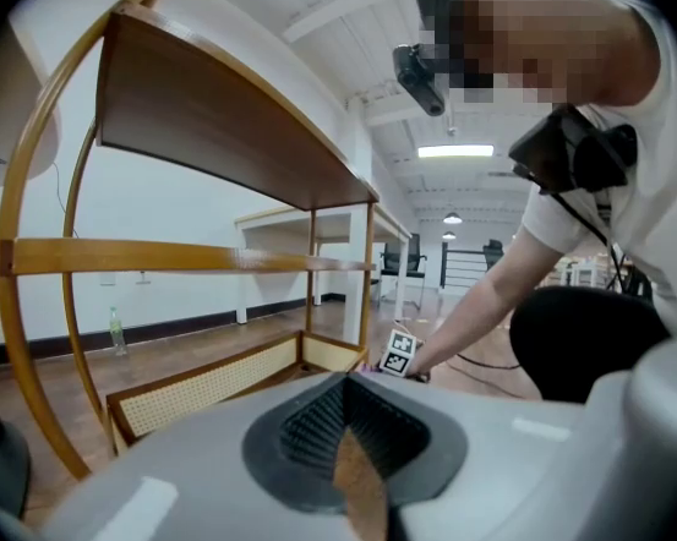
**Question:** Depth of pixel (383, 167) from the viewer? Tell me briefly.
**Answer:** 11.2 feet from the camera.

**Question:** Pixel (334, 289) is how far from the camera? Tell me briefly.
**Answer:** The camera is 7.3 feet from pixel (334, 289).

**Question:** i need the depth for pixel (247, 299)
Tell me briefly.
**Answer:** Around 4.2 feet.

